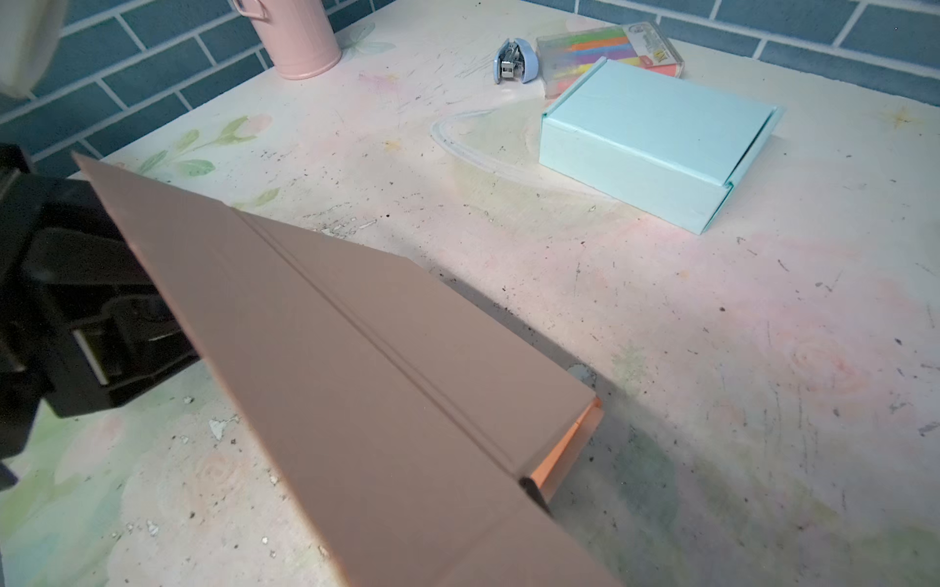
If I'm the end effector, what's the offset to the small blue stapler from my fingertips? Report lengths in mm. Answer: right 50mm, up 153mm, forward 395mm
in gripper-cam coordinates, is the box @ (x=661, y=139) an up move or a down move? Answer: up
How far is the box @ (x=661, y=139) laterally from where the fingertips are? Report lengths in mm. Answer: right 142mm
